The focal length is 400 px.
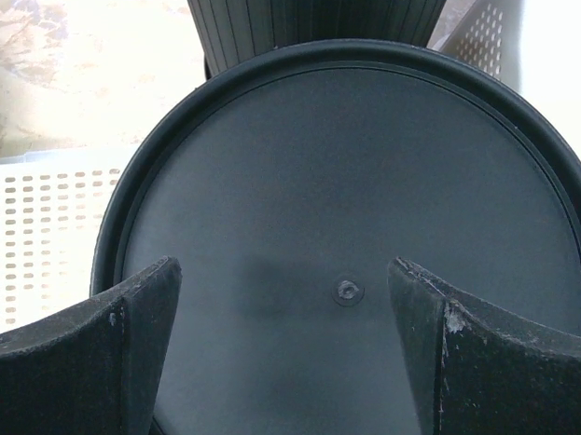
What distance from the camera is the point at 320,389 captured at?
0.184 metres

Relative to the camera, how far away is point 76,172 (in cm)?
34.9

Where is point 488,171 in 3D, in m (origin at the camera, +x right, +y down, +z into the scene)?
(0.094, -0.022, 0.192)

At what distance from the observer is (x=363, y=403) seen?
0.183 m

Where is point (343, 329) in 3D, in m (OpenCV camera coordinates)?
(0.025, 0.052, 0.187)

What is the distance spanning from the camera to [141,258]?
191 millimetres

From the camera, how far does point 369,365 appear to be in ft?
0.606

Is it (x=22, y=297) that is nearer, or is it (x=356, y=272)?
(x=356, y=272)

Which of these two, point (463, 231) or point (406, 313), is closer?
point (406, 313)

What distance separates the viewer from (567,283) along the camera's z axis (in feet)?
0.610

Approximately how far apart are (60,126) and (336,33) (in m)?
0.372

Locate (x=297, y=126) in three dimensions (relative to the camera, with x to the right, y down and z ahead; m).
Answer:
(0.004, -0.044, 0.197)

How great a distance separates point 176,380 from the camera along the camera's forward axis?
185 mm

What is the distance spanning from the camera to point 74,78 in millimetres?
466

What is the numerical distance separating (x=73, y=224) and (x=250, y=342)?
0.779 ft

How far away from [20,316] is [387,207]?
1.063 feet

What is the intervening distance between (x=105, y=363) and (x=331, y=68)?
0.164 meters

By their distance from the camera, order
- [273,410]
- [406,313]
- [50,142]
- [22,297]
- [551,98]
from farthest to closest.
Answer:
[50,142] → [22,297] → [551,98] → [273,410] → [406,313]

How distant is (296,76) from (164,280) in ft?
0.401

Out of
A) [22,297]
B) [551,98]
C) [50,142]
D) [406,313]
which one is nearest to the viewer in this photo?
[406,313]

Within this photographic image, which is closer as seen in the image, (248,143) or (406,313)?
(406,313)

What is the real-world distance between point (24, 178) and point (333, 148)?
29.8cm

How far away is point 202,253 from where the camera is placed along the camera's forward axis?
0.629 feet
